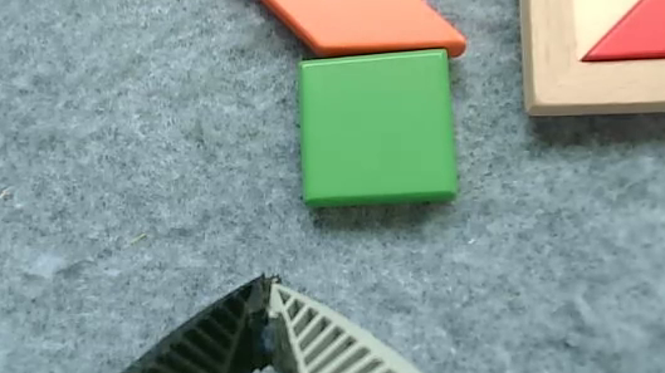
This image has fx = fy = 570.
[request] Rotate this image 180 degrees: would the red triangle then appear lower than the green square?
1: no
2: yes
[reply] 2: yes
[request] If a plate must go to the right of both the red triangle and the green square in the image, which one must it go beside, the red triangle or the green square?
1: the green square
2: the red triangle
[reply] 2: the red triangle
[request] Which side of the red triangle, left or right from the camera's view, is farther from the green square for a hand to reach in?
1: right
2: left
[reply] 1: right
[request] Suppose a haze effect is added that grows stronger toward the top of the picture; which of the red triangle or the green square looks hazier?
1: the green square
2: the red triangle
[reply] 2: the red triangle
